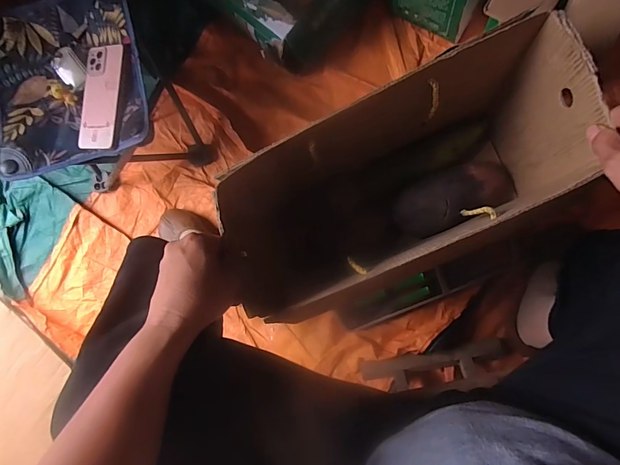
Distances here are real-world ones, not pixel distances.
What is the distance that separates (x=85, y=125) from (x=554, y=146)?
656mm

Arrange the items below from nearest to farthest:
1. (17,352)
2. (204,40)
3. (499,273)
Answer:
(499,273) < (204,40) < (17,352)

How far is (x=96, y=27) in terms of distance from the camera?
1.948 feet

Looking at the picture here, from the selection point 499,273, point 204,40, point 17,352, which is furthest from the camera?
point 17,352

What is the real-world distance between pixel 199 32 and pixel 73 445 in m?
0.752

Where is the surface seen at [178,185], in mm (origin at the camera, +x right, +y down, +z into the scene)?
(-276, -99, 781)

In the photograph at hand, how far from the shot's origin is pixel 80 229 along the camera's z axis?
31.94 inches

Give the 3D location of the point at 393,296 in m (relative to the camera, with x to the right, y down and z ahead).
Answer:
(0.144, 0.111, 0.644)

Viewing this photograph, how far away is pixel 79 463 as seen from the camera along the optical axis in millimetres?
238

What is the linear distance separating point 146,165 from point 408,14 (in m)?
0.592

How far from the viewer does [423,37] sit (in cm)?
69.5

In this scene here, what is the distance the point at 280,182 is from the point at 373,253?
0.593 feet

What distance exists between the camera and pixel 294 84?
73.2 centimetres

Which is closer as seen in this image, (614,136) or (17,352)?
(614,136)

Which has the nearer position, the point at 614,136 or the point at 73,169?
the point at 614,136

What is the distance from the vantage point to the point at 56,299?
2.705 feet

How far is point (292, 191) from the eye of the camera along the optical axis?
0.568 m

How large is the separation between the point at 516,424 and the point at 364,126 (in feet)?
1.362

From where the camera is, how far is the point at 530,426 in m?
0.326

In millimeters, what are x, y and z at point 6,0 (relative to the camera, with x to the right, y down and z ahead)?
(-573, -438, 704)

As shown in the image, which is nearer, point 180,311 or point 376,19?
point 180,311

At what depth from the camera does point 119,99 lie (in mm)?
573

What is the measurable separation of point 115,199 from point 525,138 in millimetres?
772
